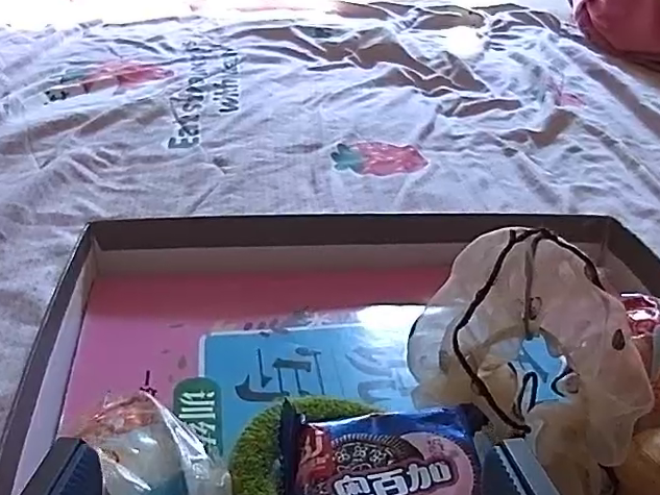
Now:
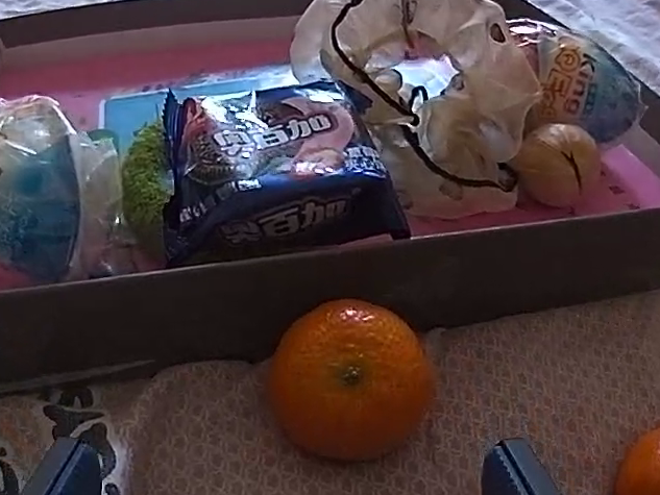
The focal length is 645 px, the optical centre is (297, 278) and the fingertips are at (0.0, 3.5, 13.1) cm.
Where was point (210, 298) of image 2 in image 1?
out of view
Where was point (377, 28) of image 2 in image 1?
[498, 323]
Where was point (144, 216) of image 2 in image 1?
out of view
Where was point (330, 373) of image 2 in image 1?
out of view
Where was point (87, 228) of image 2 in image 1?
out of view
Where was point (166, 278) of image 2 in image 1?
out of view
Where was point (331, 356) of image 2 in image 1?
out of view
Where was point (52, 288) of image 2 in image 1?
out of view
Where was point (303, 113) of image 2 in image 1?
[424, 456]
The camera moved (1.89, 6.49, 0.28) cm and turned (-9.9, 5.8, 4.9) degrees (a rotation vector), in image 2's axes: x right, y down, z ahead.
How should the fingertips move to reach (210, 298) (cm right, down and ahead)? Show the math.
Match in image 1: out of view, so can't triangulate
Depth ≈ 16.0 cm
Right of the camera = (x − centre x) × depth ÷ focal length = (210 − 297) × 16.0 ÷ 645 = -2.2 cm
Down from the camera = (y − centre y) × depth ÷ focal length = (298 − 278) × 16.0 ÷ 645 = 0.5 cm
From the fingertips = (right, down, depth) − fingertips = (-2.2, 0.5, 16.0) − (0.0, 3.5, 13.1) = (-2.2, -3.0, 2.9) cm
Would the fingertips close on that exact spot? no
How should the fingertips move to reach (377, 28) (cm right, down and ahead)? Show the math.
Match in image 1: (498, 323)
Lens distortion: too large to triangulate
Depth ≈ 22.8 cm
Right of the camera ≈ 3.0 cm
Down from the camera ≈ -9.4 cm
From the fingertips = (right, down, depth) − fingertips = (3.0, -9.4, 22.8) − (0.0, 3.5, 13.1) = (3.0, -12.9, 9.7) cm
Would the fingertips close on that exact spot? no
